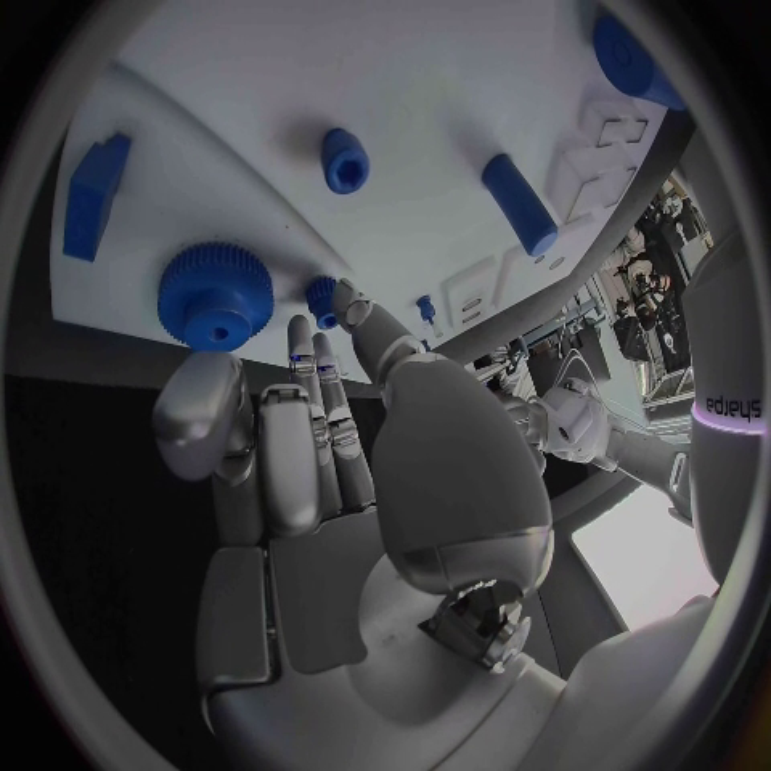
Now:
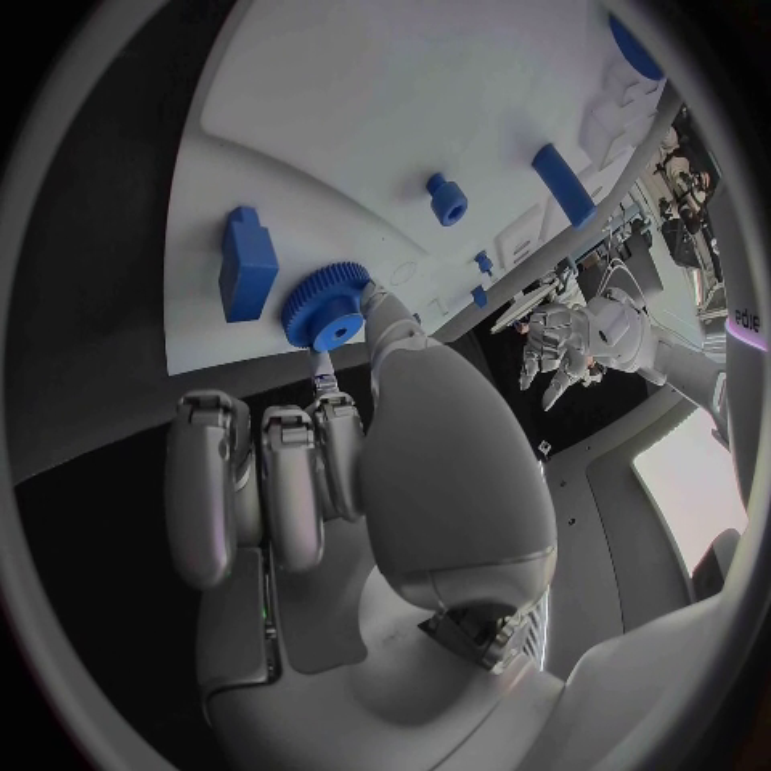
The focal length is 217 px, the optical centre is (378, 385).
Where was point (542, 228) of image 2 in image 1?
[495, 290]
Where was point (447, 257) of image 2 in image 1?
[378, 287]
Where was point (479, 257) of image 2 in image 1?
[421, 301]
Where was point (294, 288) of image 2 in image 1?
[173, 257]
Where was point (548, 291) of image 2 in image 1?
[499, 370]
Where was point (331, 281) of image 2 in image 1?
[210, 259]
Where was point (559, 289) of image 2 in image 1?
[509, 370]
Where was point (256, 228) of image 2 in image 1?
[113, 154]
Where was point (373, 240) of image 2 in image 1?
[272, 224]
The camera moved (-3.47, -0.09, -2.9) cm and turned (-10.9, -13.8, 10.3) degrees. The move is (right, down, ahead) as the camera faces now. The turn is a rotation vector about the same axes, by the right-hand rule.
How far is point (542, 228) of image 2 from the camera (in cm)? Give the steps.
In image 1: (495, 290)
Lens distortion: too large to triangulate
Estimated depth ≈ 18.3 cm
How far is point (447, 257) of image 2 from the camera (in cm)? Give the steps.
In image 1: (378, 287)
Lens distortion: too large to triangulate
Estimated depth ≈ 15.9 cm
